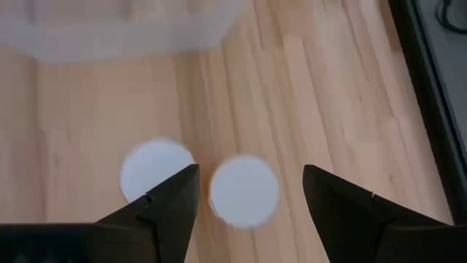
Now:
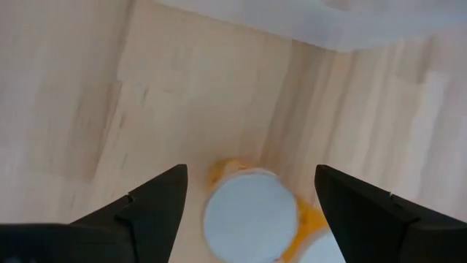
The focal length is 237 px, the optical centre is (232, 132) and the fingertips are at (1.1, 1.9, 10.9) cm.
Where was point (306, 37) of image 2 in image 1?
[179, 46]
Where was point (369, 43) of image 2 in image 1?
[222, 28]
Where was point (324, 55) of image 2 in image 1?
[200, 55]
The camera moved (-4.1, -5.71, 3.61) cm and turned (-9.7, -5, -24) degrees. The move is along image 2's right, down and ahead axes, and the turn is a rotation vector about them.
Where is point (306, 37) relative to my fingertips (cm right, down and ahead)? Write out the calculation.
Match in image 1: (179, 46)
Lens distortion: small
Corrected for the turn = (179, 46) rotated by (9.7, 5, 24) degrees = (247, -12)
Disparity in x = 247 - 306 = -59 px
Pixels from centre = 247 - 232 = 15 px
Depth = (focal length * move right - pixels from centre * move ahead) / disparity = (237 * (-4.1) - 15 * 3.61) / (-59) = (-971.7 - 54.15) / (-59) = -1025.85 / (-59) = 17.4 cm
Right of the camera = (x - centre x) * depth / focal length = (306 - 232) * 17.4 / 237 = 5.4 cm
Down from the camera = (y - centre y) * depth / focal length = (37 - 132) * 17.4 / 237 = -7.0 cm
Offset = (right, down, depth) - fingertips = (5.4, -7.0, 17.4) - (1.1, 1.9, 10.9) = (4.3, -8.9, 6.5) cm
Between the fingers? no
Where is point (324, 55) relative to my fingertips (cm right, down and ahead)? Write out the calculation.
Match in image 1: (200, 55)
Lens distortion: small
Corrected for the turn = (200, 55) rotated by (9.7, 5, 24) degrees = (264, 6)
Disparity in x = 264 - 324 = -60 px
Pixels from centre = 264 - 232 = 32 px
Depth = (focal length * move right - pixels from centre * move ahead) / disparity = (237 * (-4.1) - 32 * 3.61) / (-60) = (-971.7 - 115.52) / (-60) = -1087.22 / (-60) = 18.1 cm
Right of the camera = (x - centre x) * depth / focal length = (324 - 232) * 18.1 / 237 = 7.0 cm
Down from the camera = (y - centre y) * depth / focal length = (55 - 132) * 18.1 / 237 = -5.9 cm
Offset = (right, down, depth) - fingertips = (7.0, -5.9, 18.1) - (1.1, 1.9, 10.9) = (5.9, -7.8, 7.2) cm
Between the fingers? no
